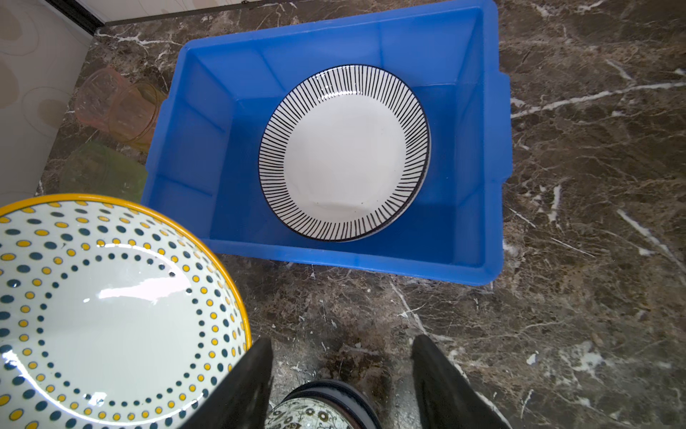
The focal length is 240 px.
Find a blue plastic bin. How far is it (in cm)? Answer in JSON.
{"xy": [434, 43], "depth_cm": 25.8}
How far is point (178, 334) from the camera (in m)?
0.19
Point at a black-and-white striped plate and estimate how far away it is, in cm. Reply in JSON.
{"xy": [346, 146], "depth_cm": 29.4}
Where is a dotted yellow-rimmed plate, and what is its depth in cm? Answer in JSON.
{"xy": [125, 328], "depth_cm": 18.7}
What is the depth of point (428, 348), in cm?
8.2
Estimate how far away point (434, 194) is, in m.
0.29
